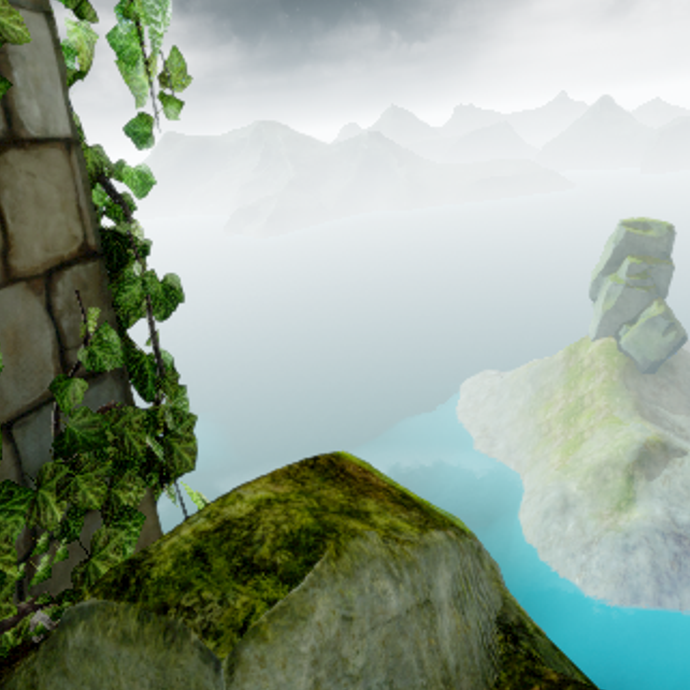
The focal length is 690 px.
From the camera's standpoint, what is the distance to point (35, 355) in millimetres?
1926

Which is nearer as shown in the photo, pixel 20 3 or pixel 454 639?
pixel 454 639

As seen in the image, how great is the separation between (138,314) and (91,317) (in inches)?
11.1

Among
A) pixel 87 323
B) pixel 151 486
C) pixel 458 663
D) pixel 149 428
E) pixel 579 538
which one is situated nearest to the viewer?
pixel 458 663

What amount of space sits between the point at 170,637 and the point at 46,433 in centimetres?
95

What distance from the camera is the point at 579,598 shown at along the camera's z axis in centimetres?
6168

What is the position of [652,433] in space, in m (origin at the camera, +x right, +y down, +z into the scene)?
(30.93, 8.41, 69.18)

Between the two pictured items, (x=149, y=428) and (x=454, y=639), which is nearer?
(x=454, y=639)

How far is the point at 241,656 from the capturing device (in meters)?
1.19

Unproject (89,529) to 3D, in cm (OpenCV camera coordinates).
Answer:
(-75, 52, 214)

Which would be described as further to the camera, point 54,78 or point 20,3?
point 54,78

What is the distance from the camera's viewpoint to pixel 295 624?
4.13 feet

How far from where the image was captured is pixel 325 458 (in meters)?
1.94

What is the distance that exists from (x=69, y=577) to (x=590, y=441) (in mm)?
77907

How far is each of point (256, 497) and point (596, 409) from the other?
267ft

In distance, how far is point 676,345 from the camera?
258ft

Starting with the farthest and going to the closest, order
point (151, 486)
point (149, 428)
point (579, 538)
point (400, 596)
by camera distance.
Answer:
1. point (579, 538)
2. point (151, 486)
3. point (149, 428)
4. point (400, 596)

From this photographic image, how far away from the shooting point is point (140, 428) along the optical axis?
208 cm

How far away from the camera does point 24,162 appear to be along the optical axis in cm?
187

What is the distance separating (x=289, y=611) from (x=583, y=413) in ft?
271

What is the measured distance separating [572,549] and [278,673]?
2719 inches

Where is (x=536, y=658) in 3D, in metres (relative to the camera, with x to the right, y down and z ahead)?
(0.47, 0.75, 1.77)

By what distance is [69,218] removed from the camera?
2.02 meters
